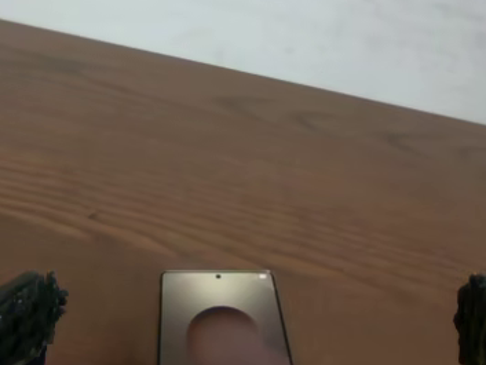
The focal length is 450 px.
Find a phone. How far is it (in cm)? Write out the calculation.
Location: (223, 347)
Edge pixels: (160, 330), (284, 330)
Size in the image = 284 − 160 = 124 px
Real size ≈ 7.4 cm
Distance from the camera = focal length × real size ÷ size in the image = 450 × 7.4 ÷ 124 = 26.9 cm
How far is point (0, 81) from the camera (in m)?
0.471
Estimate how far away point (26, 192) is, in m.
0.342
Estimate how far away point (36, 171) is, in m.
0.364
